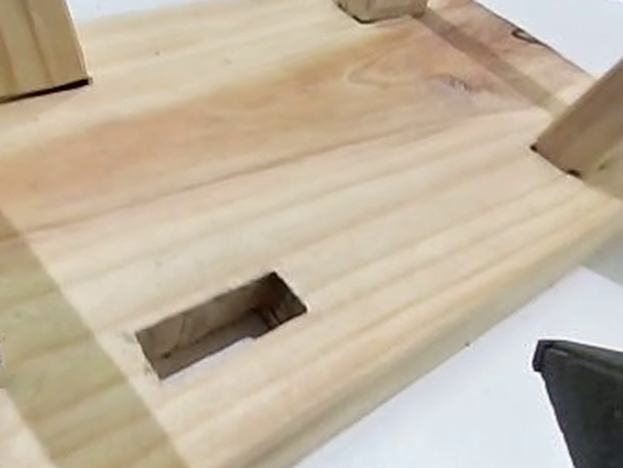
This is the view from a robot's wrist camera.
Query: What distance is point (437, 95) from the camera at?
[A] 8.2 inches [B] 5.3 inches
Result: [A] 8.2 inches
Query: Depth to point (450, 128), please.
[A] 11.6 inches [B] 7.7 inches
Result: [B] 7.7 inches
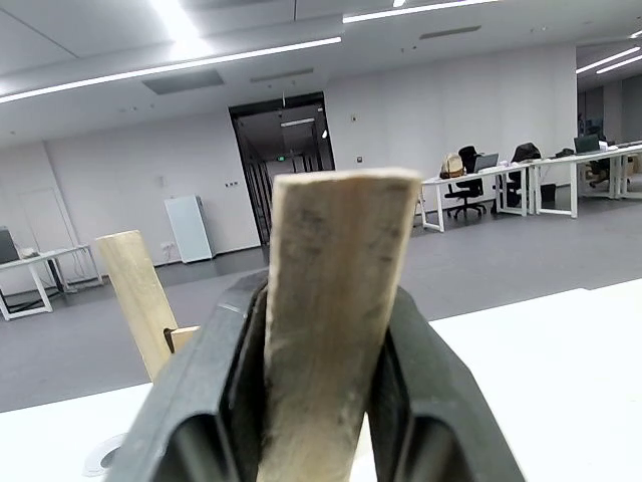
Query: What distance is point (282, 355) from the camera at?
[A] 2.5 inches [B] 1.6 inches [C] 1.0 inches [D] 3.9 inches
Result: [A] 2.5 inches
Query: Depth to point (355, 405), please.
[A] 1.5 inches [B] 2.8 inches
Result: [B] 2.8 inches
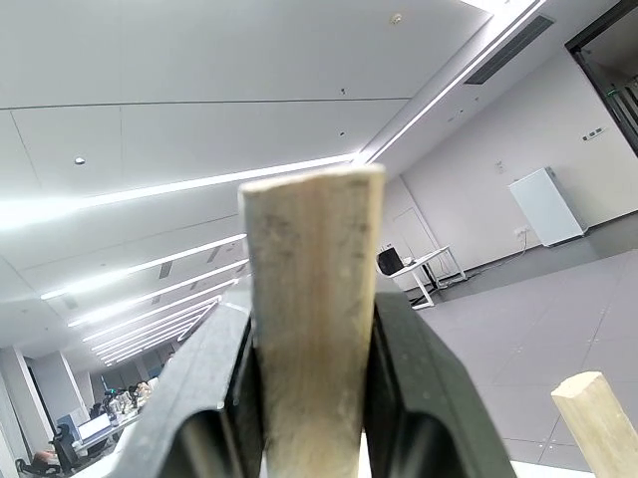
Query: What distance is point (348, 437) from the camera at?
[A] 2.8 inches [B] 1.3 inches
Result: [A] 2.8 inches
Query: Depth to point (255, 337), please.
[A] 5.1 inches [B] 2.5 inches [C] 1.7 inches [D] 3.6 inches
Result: [B] 2.5 inches
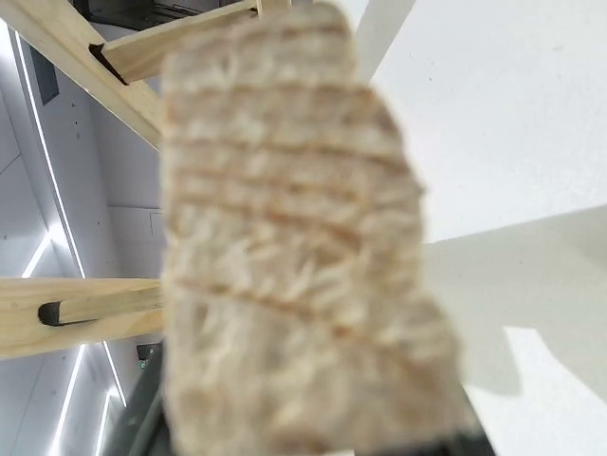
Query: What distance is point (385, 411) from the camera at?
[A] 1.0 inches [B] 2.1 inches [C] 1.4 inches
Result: [B] 2.1 inches
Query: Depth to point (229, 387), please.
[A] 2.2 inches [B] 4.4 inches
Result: [A] 2.2 inches
